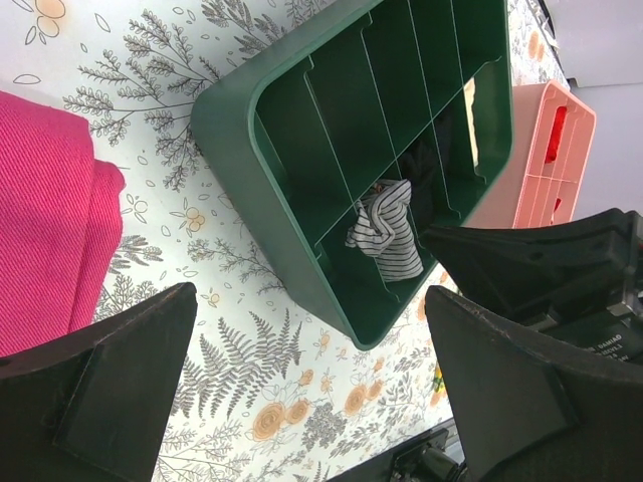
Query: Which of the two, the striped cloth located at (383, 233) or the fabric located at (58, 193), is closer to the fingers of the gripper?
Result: The fabric.
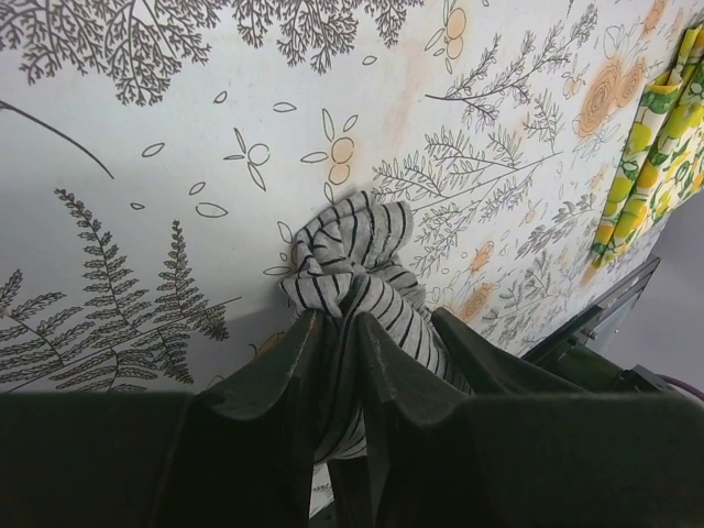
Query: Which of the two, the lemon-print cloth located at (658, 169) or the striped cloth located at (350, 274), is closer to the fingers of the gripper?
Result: The striped cloth.
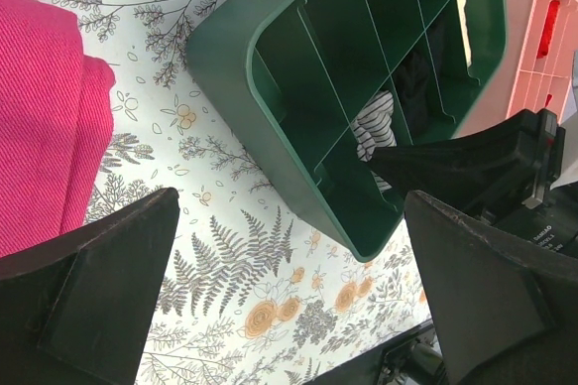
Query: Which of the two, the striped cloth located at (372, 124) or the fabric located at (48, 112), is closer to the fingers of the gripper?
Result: The fabric.
